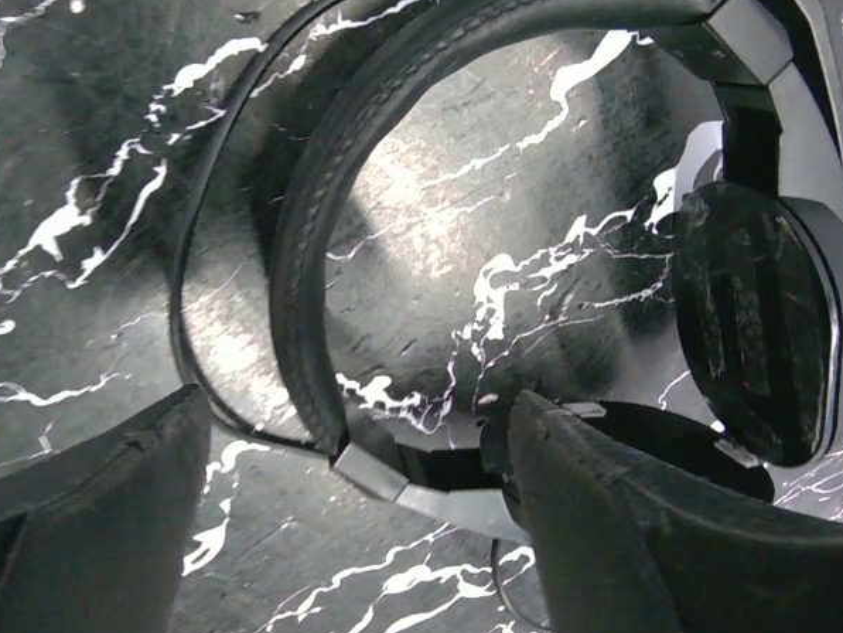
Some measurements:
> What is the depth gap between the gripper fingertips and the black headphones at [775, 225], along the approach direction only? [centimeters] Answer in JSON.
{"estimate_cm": 4.0}
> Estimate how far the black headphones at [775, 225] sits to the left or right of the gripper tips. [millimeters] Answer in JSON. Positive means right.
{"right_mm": 109}
